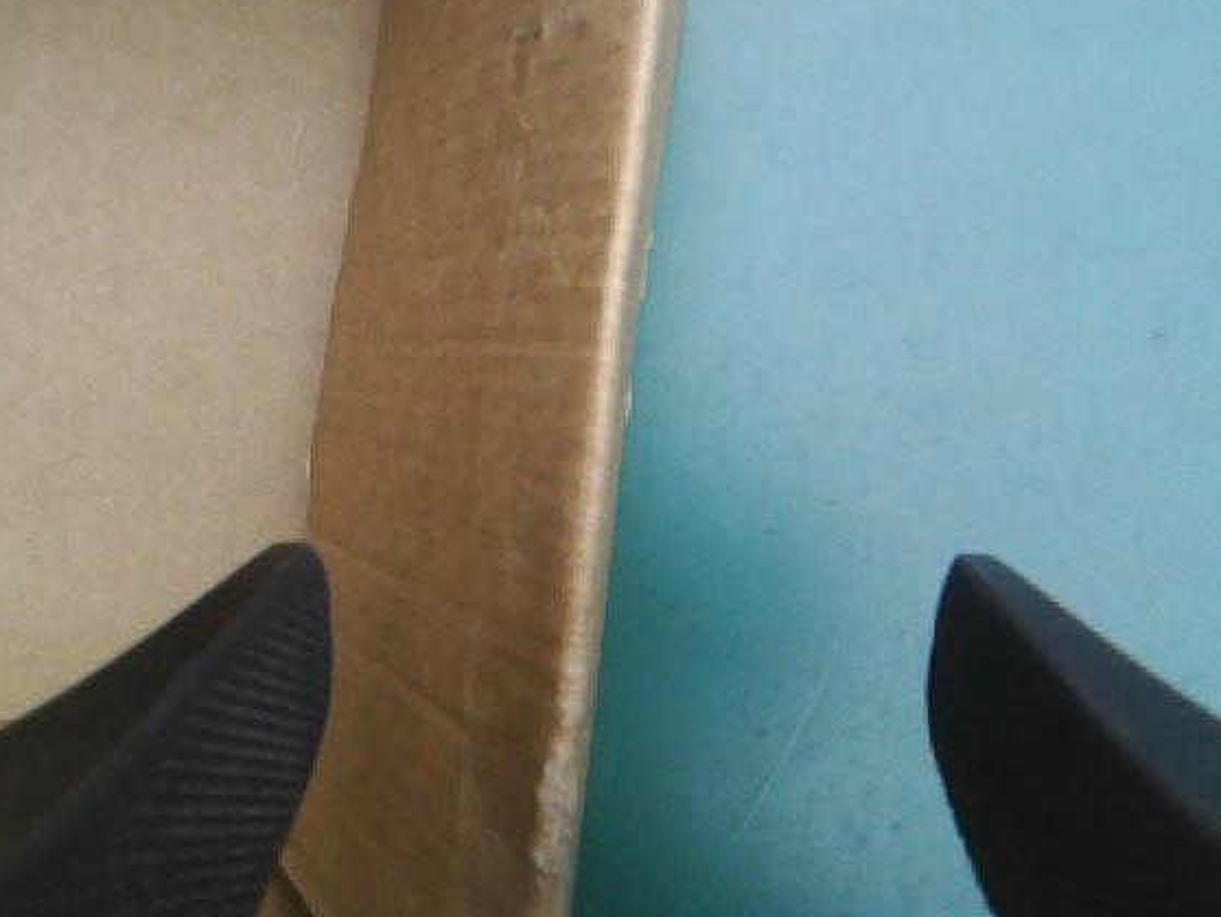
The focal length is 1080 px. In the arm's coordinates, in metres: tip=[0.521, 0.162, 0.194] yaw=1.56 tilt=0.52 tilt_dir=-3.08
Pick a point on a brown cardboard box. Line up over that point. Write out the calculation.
Brown cardboard box: pixel (163, 134)
Going straight down, the gripper lands at: (640, 571)
Error right in the image: about -0.107 m
Error up in the image: about 0.092 m
Image right, in the arm's axes = (cos(yaw), sin(yaw)) = (cos(1.56), sin(1.56)) = (0.011, 1.000)
Image up, in the arm's axes = (-sin(yaw), cos(yaw)) = (-1.000, 0.011)
Move = error right * image right + error up * image up = -0.107 * (0.011, 1.000) + 0.092 * (-1.000, 0.011) = (-0.093, -0.106) m
Target = tip + move = (0.521, 0.162) + (-0.093, -0.106) = (0.428, 0.056) m
Length of the move = sqrt((-0.093)^2 + (-0.106)^2) = 0.141 m
Lined up already (within 0.02 m)? 0.141 >= 0.02, so no
